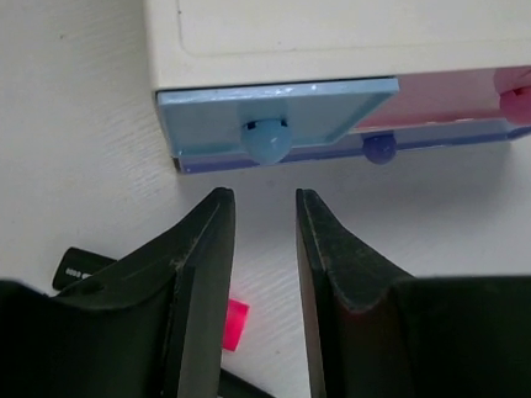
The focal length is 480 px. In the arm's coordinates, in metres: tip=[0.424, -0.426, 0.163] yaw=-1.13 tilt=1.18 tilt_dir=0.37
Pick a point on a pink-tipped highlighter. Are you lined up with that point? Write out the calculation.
Pink-tipped highlighter: pixel (243, 309)
Going straight down, the gripper lands at: (231, 239)
Error right in the image ≈ 0.007 m
Error up in the image ≈ -0.040 m
Image right, in the arm's axes = (cos(yaw), sin(yaw)) = (cos(-1.13), sin(-1.13)) = (0.427, -0.904)
Image up, in the arm's axes = (-sin(yaw), cos(yaw)) = (0.904, 0.427)
Move = error right · image right + error up · image up = 0.007 · (0.427, -0.904) + (-0.040) · (0.904, 0.427) = (-0.033, -0.023) m
Target = tip + move = (0.424, -0.426) + (-0.033, -0.023) = (0.391, -0.449) m
Distance to move = √((-0.033)² + (-0.023)²) = 0.040 m
Lined up (within 0.02 m)? 0.040 ≥ 0.02, so no
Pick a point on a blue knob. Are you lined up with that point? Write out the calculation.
Blue knob: pixel (267, 138)
Going straight down, the gripper lands at: (231, 239)
Error right in the image ≈ 0.004 m
Error up in the image ≈ 0.025 m
Image right, in the arm's axes = (cos(yaw), sin(yaw)) = (cos(-1.13), sin(-1.13)) = (0.427, -0.904)
Image up, in the arm's axes = (-sin(yaw), cos(yaw)) = (0.904, 0.427)
Move = error right · image right + error up · image up = 0.004 · (0.427, -0.904) + 0.025 · (0.904, 0.427) = (0.024, 0.007) m
Target = tip + move = (0.424, -0.426) + (0.024, 0.007) = (0.448, -0.419) m
Distance to move = √(0.024² + 0.007²) = 0.025 m
Lined up (within 0.02 m)? 0.025 ≥ 0.02, so no
